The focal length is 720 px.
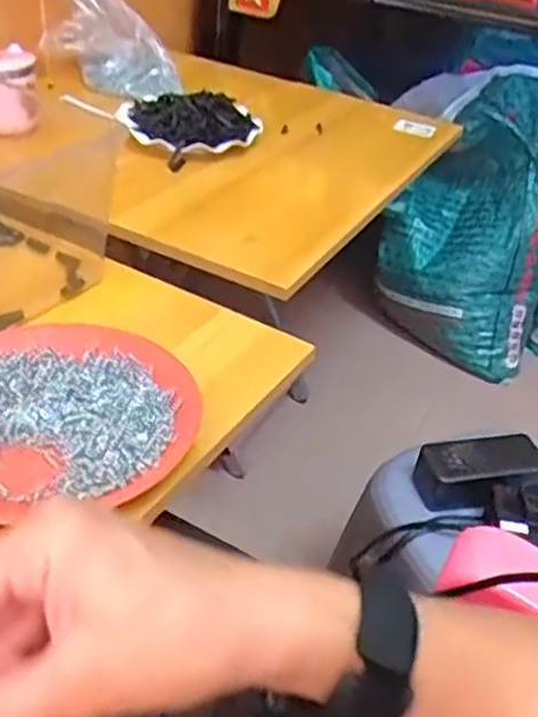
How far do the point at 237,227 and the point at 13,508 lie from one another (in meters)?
1.132

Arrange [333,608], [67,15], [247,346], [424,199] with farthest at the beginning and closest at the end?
[424,199] → [67,15] → [247,346] → [333,608]

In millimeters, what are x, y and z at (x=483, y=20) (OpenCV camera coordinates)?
(336, -530, 1113)

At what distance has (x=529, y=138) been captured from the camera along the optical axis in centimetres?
135.8

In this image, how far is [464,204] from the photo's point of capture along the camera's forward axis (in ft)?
4.697

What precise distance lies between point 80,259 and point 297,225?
0.829m

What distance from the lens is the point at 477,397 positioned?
5.213ft

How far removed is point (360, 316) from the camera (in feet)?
5.141

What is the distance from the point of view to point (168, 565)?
0.245m

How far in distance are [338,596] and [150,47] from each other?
97.3 cm

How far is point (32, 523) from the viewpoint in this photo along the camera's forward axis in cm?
23.9

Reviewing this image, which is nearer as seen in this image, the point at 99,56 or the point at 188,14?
the point at 99,56

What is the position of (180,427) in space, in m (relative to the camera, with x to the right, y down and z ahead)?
(-0.060, 0.047, 0.487)

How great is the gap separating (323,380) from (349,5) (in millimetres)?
830

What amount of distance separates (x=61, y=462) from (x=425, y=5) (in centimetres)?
98.7

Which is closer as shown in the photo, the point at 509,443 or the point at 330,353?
the point at 509,443

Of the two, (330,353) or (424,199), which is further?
(330,353)

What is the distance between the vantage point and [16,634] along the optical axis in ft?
0.867

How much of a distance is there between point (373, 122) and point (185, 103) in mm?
360

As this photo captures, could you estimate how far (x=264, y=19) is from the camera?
1286mm

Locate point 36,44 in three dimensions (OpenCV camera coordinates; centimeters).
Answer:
(-34.3, -46.3, 106.0)

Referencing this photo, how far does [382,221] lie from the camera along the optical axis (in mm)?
1411

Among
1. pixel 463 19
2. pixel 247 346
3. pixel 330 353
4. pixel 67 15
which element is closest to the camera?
pixel 247 346
